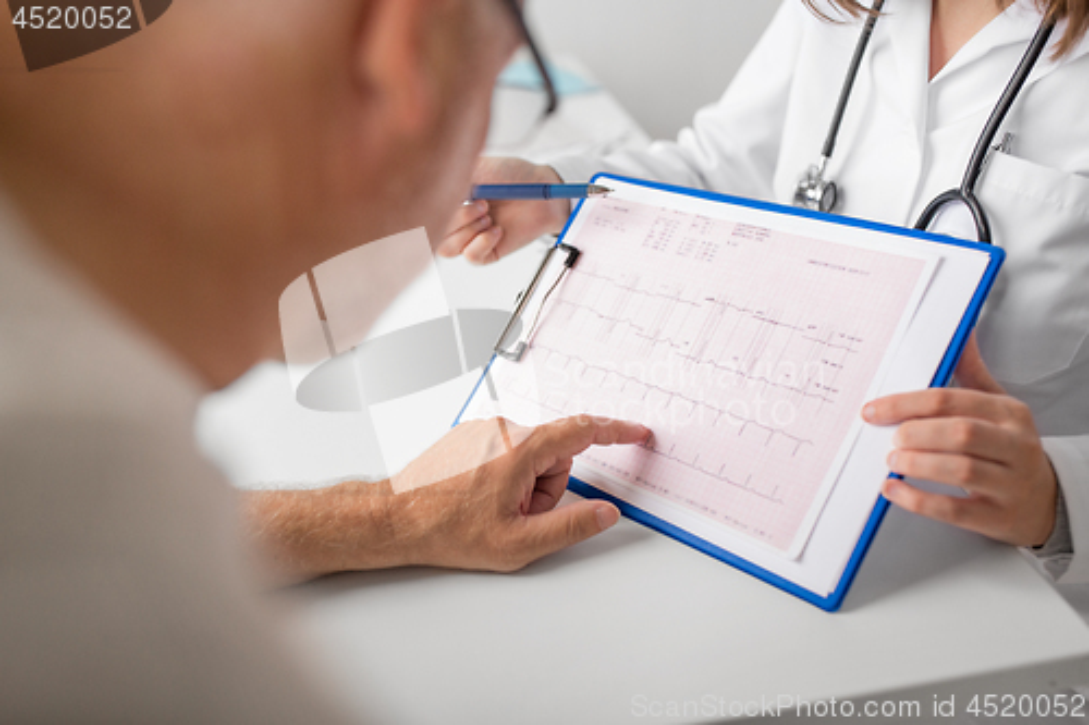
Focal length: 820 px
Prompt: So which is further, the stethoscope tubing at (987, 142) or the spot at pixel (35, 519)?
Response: The stethoscope tubing at (987, 142).

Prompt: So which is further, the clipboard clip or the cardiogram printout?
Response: The clipboard clip.

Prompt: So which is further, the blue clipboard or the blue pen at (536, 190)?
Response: The blue pen.

